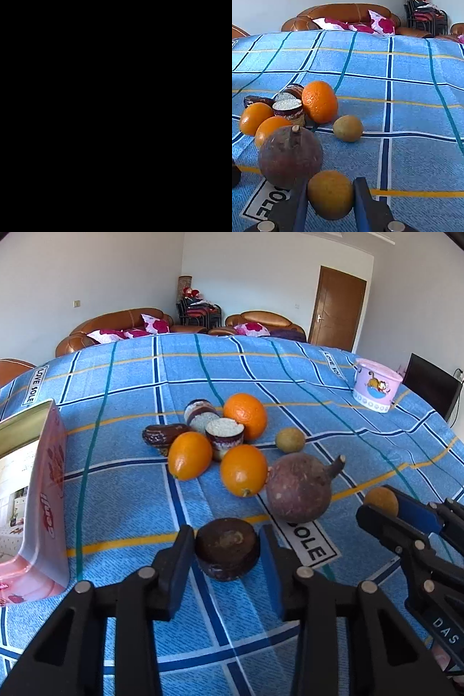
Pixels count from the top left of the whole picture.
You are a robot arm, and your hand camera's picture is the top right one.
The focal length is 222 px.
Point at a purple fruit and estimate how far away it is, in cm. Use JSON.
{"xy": [291, 157], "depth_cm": 14.5}
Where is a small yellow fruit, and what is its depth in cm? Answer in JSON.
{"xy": [330, 194], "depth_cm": 10.3}
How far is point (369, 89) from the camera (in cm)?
31.8
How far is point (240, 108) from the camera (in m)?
0.288
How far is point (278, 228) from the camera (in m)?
0.074
